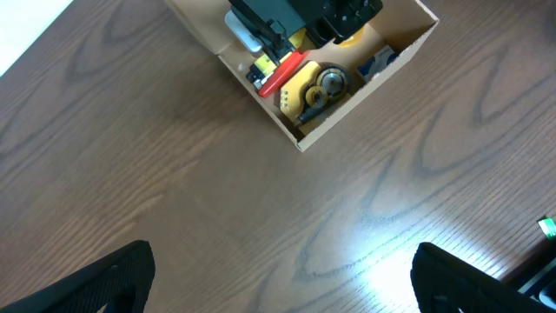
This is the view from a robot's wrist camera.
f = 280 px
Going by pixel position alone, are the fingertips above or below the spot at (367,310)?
Above
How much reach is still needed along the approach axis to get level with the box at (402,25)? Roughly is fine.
28 centimeters
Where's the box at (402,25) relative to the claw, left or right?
Right
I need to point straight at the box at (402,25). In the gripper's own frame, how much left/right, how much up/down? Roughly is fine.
Right 14 centimeters; up 7 centimeters
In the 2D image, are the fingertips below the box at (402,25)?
Yes
